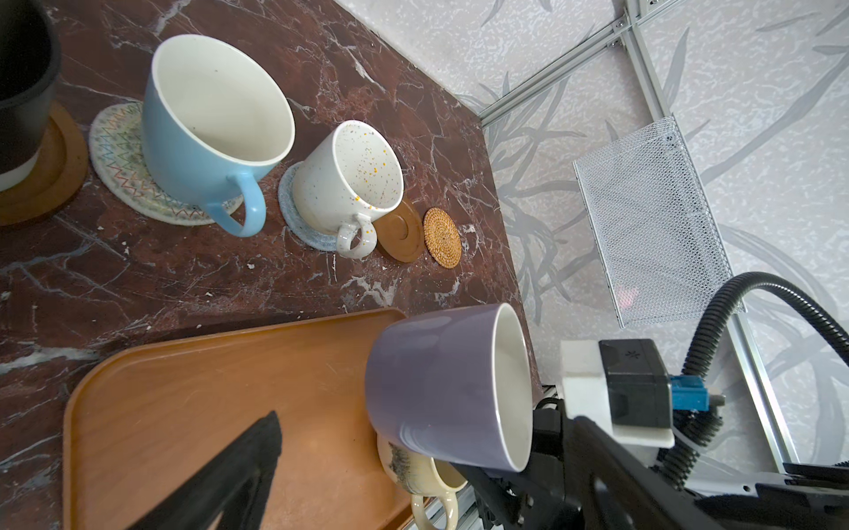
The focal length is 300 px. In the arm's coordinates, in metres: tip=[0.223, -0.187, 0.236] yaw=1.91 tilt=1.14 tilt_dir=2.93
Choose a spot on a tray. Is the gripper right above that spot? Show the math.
Tray: pixel (166, 402)
Spot straight below the gripper: (200, 422)
Error right in the image ≈ -0.025 m
Error up in the image ≈ 0.013 m
Image right, in the arm's axes = (cos(yaw), sin(yaw)) = (cos(1.91), sin(1.91)) = (-0.333, 0.943)
Image up, in the arm's axes = (-sin(yaw), cos(yaw)) = (-0.943, -0.333)
Move = error right × image right + error up × image up = -0.025 × (-0.333, 0.943) + 0.013 × (-0.943, -0.333) = (-0.004, -0.028) m
New position = tip + move = (0.223, -0.187) + (-0.004, -0.028) = (0.219, -0.215) m
Distance to move = √((-0.004)² + (-0.028)²) = 0.028 m
Lined up (within 0.02 m)? 0.028 ≥ 0.02, so no
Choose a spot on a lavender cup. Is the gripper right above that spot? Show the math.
Lavender cup: pixel (449, 405)
Spot straight below the gripper: (200, 422)
Error right in the image ≈ 0.058 m
Error up in the image ≈ 0.009 m
Image right, in the arm's axes = (cos(yaw), sin(yaw)) = (cos(1.91), sin(1.91)) = (-0.333, 0.943)
Image up, in the arm's axes = (-sin(yaw), cos(yaw)) = (-0.943, -0.333)
Move = error right × image right + error up × image up = 0.058 × (-0.333, 0.943) + 0.009 × (-0.943, -0.333) = (-0.028, 0.052) m
New position = tip + move = (0.223, -0.187) + (-0.028, 0.052) = (0.195, -0.135) m
Distance to move = √((-0.028)² + 0.052²) = 0.059 m
Lined up (within 0.02 m)? 0.059 ≥ 0.02, so no
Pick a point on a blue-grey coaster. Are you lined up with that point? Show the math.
Blue-grey coaster: pixel (323, 241)
Spot straight below the gripper: (200, 422)
Error right in the image ≈ 0.075 m
Error up in the image ≈ 0.173 m
Image right, in the arm's axes = (cos(yaw), sin(yaw)) = (cos(1.91), sin(1.91)) = (-0.333, 0.943)
Image up, in the arm's axes = (-sin(yaw), cos(yaw)) = (-0.943, -0.333)
Move = error right × image right + error up × image up = 0.075 × (-0.333, 0.943) + 0.173 × (-0.943, -0.333) = (-0.188, 0.013) m
New position = tip + move = (0.223, -0.187) + (-0.188, 0.013) = (0.035, -0.174) m
Distance to move = √((-0.188)² + 0.013²) = 0.188 m
Lined up (within 0.02 m)? 0.188 ≥ 0.02, so no
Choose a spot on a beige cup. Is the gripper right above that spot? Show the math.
Beige cup: pixel (429, 477)
Spot straight below the gripper: (200, 422)
Error right in the image ≈ 0.168 m
Error up in the image ≈ -0.047 m
Image right, in the arm's axes = (cos(yaw), sin(yaw)) = (cos(1.91), sin(1.91)) = (-0.333, 0.943)
Image up, in the arm's axes = (-sin(yaw), cos(yaw)) = (-0.943, -0.333)
Move = error right × image right + error up × image up = 0.168 × (-0.333, 0.943) + (-0.047) × (-0.943, -0.333) = (-0.012, 0.174) m
New position = tip + move = (0.223, -0.187) + (-0.012, 0.174) = (0.211, -0.013) m
Distance to move = √((-0.012)² + 0.174²) = 0.174 m
Lined up (within 0.02 m)? 0.174 ≥ 0.02, so no
